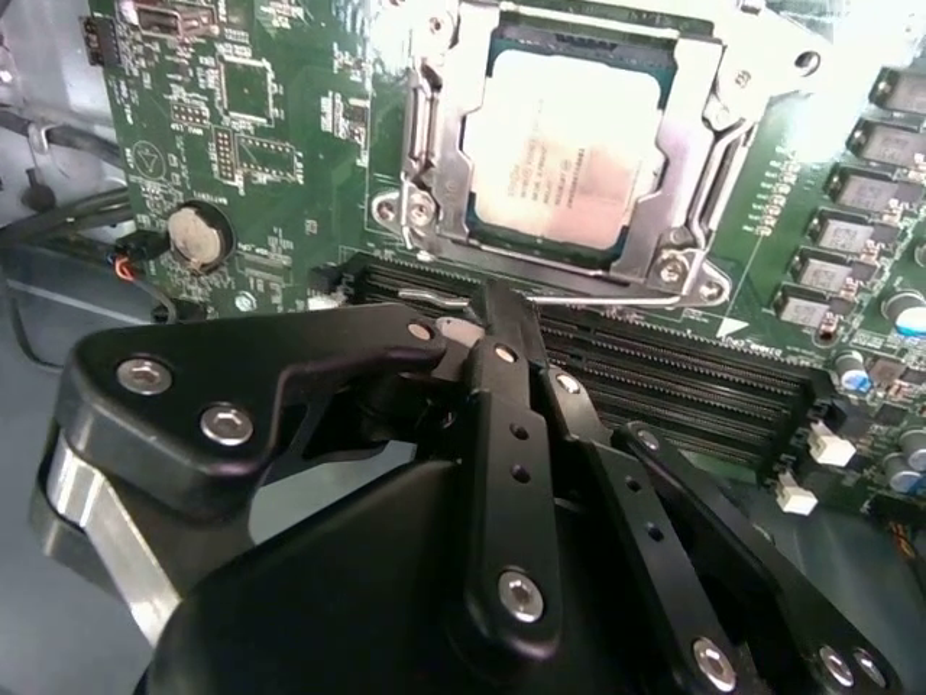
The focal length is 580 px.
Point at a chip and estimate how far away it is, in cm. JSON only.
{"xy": [565, 158], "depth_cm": 14.1}
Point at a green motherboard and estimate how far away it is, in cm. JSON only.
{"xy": [265, 116], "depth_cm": 16.8}
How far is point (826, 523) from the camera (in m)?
0.177
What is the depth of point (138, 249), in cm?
19.3
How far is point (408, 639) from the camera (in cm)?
6.1
